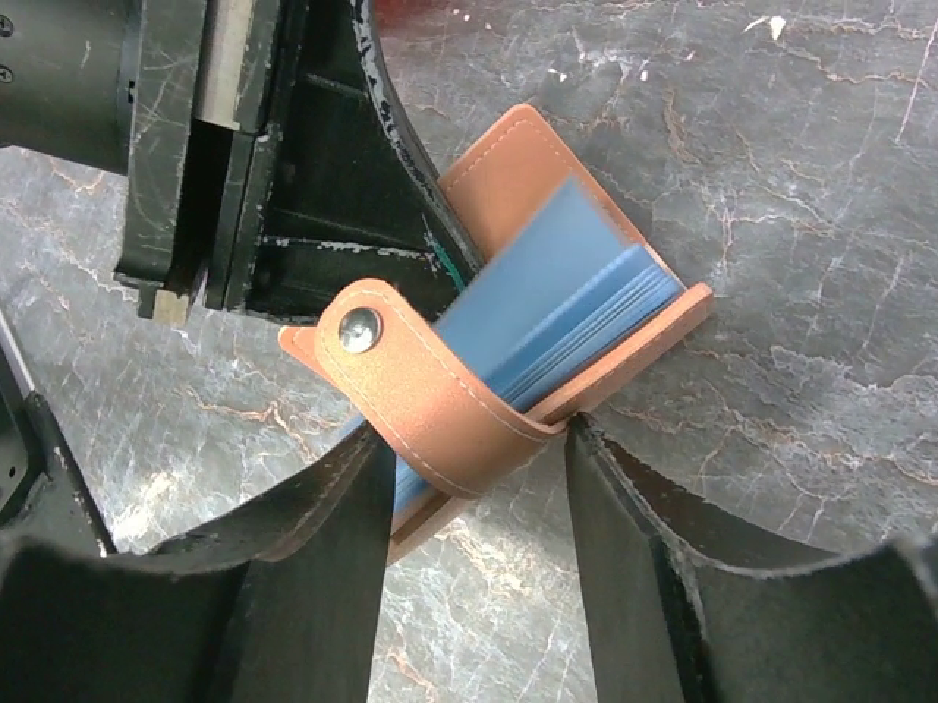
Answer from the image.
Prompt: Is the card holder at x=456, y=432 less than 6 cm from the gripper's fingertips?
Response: Yes

